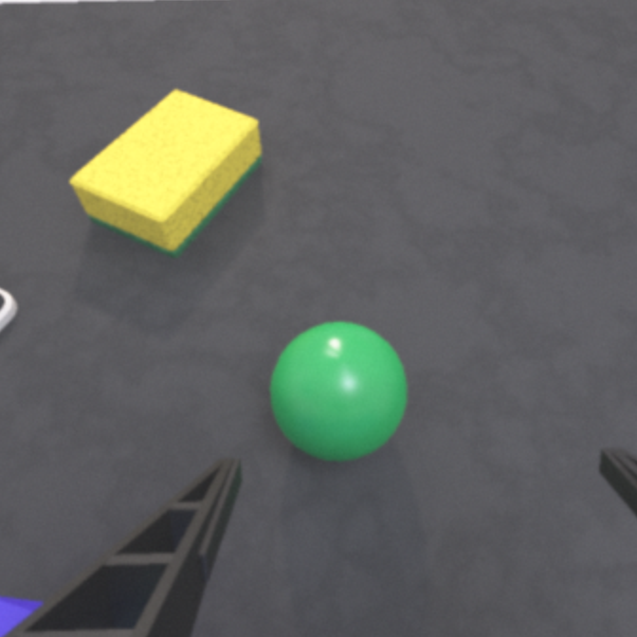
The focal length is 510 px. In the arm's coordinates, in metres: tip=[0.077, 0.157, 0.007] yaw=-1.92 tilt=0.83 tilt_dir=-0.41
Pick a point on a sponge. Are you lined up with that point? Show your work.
Sponge: at (169, 173)
Going straight down, the gripper lands at: (384, 525)
Gap right in the picture: about -0.109 m
Gap up in the picture: about 0.170 m
Picture right, in the arm's axes = (cos(yaw), sin(yaw)) = (cos(-1.92), sin(-1.92)) = (-0.342, -0.940)
Picture up, in the arm's axes = (-sin(yaw), cos(yaw)) = (0.940, -0.342)
Move = gap right * picture right + gap up * picture up = -0.109 * (-0.342, -0.940) + 0.170 * (0.940, -0.342) = (0.197, 0.044) m
Target = tip + move = (0.077, 0.157) + (0.197, 0.044) = (0.274, 0.201) m
Length of the move = sqrt(0.197^2 + 0.044^2) = 0.202 m
Lined up (within 0.02 m)? 0.202 >= 0.02, so no
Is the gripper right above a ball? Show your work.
Ball: at (338, 391)
Going straight down, the gripper lands at: (384, 525)
Gap right in the picture: about -0.021 m
Gap up in the picture: about 0.036 m
Picture right, in the arm's axes = (cos(yaw), sin(yaw)) = (cos(-1.92), sin(-1.92)) = (-0.342, -0.940)
Picture up, in the arm's axes = (-sin(yaw), cos(yaw)) = (0.940, -0.342)
Move = gap right * picture right + gap up * picture up = -0.021 * (-0.342, -0.940) + 0.036 * (0.940, -0.342) = (0.041, 0.007) m
Target = tip + move = (0.077, 0.157) + (0.041, 0.007) = (0.118, 0.164) m
Length of the move = sqrt(0.041^2 + 0.007^2) = 0.042 m
Lined up (within 0.02 m)? 0.042 >= 0.02, so no
